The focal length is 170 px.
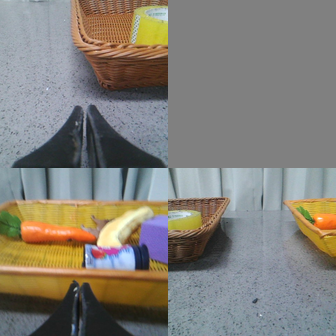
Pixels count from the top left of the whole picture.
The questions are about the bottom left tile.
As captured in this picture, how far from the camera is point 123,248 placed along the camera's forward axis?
0.804 feet

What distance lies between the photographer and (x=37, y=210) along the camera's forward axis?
0.44m

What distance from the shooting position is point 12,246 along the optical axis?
1.146 ft

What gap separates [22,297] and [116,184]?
462 mm

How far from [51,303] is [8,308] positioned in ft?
0.18

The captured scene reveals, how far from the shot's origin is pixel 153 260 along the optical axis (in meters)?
0.31

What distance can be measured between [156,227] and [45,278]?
0.647 feet

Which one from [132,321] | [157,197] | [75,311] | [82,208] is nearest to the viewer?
[75,311]

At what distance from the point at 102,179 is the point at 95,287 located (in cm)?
45.5

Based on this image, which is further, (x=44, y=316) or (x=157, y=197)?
(x=157, y=197)

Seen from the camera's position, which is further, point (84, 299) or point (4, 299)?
point (4, 299)

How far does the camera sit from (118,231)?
29.7 centimetres

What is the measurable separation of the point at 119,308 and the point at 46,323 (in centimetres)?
18.3

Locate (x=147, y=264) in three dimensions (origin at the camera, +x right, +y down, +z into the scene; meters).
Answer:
(0.085, 0.017, 0.232)

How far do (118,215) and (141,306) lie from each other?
0.823 ft

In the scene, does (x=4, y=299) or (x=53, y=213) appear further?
(x=53, y=213)

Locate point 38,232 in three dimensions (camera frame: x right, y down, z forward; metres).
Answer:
(-0.093, -0.040, 0.348)

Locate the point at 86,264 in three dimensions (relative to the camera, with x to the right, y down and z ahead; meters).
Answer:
(0.003, 0.016, 0.226)

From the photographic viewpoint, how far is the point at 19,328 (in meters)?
0.20

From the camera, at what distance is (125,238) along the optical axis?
300 millimetres

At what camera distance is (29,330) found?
20.2cm

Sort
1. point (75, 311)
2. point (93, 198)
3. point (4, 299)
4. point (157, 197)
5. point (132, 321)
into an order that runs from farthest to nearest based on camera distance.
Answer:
1. point (93, 198)
2. point (157, 197)
3. point (4, 299)
4. point (132, 321)
5. point (75, 311)

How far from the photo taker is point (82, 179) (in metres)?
0.57
